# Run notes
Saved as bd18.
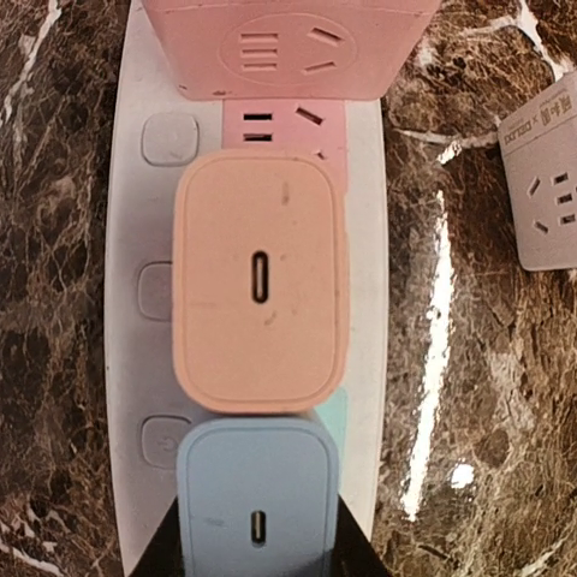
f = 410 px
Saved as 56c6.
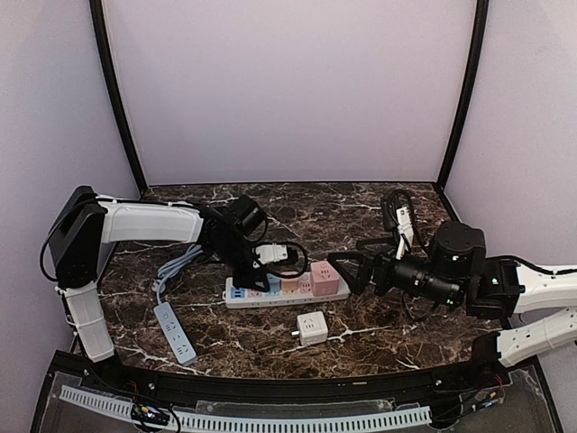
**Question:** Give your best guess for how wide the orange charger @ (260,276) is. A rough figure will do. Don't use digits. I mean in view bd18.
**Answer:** three centimetres

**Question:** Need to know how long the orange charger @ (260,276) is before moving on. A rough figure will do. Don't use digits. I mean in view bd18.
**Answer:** four centimetres

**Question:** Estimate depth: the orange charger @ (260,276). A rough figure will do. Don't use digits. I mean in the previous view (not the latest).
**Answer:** six centimetres

